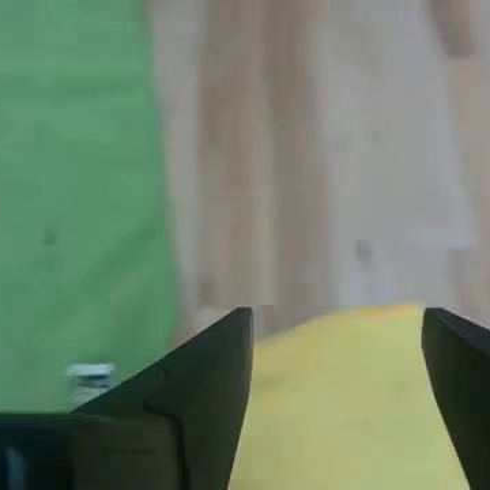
[request] How far forward must the end effector still travel before its fingertips come level with the green towel located at column 18, row 279?
A: 248 millimetres B: 132 millimetres
[reply] B
[request] Is the green towel located at column 18, row 279 right of the gripper or left of it?
A: right B: left
[reply] B
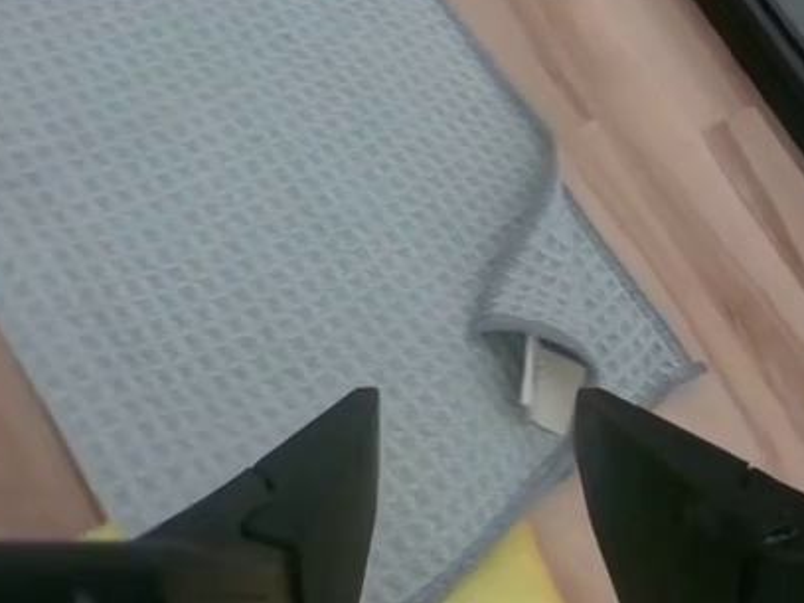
[request] How far forward must the end effector still travel before its fingertips come level with the small white tag located at column 554, row 382?
A: 107 millimetres B: 76 millimetres
[reply] A
[request] Is the small white tag located at column 554, row 382 right of the gripper or left of it?
A: right B: left
[reply] A
